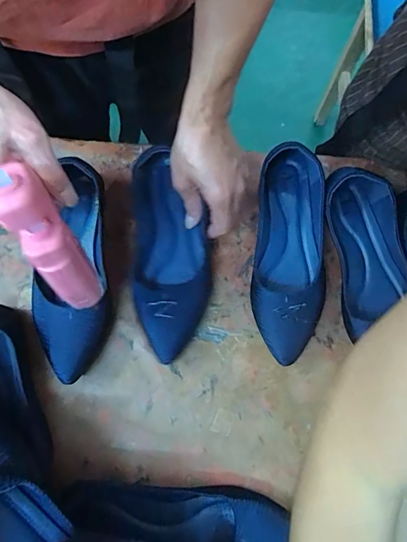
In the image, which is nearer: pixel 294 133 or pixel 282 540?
pixel 282 540

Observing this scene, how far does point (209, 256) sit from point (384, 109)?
259 mm

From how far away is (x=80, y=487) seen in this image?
1.393 ft

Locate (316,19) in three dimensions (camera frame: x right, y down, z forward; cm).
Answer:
(46.3, -103.5, 159.5)

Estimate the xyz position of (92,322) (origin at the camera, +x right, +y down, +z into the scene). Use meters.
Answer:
(-0.127, 0.060, 0.446)

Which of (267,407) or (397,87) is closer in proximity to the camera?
(397,87)

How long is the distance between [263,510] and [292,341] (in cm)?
17.7

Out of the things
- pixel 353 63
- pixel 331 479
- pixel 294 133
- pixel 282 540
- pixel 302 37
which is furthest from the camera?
pixel 302 37

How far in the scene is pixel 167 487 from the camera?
16.82 inches

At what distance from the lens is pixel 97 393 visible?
457 mm

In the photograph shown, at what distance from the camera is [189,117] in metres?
0.40

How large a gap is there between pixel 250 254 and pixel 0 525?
1.226 ft

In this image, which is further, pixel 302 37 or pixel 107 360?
pixel 302 37

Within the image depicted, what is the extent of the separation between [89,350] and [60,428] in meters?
0.10

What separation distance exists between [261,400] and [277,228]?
8.33 inches

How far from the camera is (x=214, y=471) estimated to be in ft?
1.42

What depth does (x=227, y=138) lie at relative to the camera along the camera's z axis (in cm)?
42.2

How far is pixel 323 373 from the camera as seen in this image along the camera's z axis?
1.510ft

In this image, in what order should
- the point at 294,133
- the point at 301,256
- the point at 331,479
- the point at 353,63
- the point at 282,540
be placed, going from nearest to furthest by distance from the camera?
the point at 331,479 → the point at 282,540 → the point at 301,256 → the point at 353,63 → the point at 294,133

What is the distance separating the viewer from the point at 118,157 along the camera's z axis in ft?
1.76

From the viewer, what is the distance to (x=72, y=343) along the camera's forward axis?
0.44 m

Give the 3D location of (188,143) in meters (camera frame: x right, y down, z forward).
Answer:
(-0.015, -0.135, 0.409)

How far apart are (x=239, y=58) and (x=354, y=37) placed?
88.8 centimetres
